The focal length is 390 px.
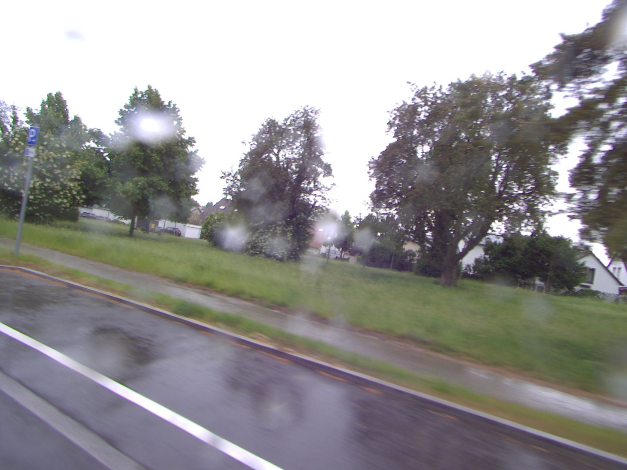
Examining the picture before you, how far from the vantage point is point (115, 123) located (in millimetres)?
24894

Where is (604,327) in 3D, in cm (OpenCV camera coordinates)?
(1042, 319, 1344)

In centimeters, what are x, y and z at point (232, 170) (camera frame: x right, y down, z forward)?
(-528, -400, 2549)

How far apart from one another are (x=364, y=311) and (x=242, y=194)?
1846cm

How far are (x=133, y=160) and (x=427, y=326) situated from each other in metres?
21.6

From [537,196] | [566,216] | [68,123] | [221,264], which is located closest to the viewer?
[566,216]

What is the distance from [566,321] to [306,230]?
16.3m

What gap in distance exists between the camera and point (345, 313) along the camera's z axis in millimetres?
8507

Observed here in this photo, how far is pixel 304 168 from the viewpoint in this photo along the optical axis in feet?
76.3

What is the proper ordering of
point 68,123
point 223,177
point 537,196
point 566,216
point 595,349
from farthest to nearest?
point 68,123, point 223,177, point 537,196, point 566,216, point 595,349

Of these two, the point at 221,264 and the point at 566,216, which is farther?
the point at 221,264

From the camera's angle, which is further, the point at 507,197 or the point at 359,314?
the point at 507,197

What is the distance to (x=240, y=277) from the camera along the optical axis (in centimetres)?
1126

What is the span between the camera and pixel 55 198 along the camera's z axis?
20.4 meters

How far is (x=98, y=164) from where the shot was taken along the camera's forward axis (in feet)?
75.8

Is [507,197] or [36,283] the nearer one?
[36,283]

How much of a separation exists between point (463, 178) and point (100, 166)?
20.2 meters

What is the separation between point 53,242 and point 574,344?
55.8 ft

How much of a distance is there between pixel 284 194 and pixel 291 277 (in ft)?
44.1

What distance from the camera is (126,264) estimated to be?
12.2 meters

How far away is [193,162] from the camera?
81.9 ft

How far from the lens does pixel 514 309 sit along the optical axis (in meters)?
14.9

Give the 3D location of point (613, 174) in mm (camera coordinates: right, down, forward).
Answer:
(5895, -1139, 7438)
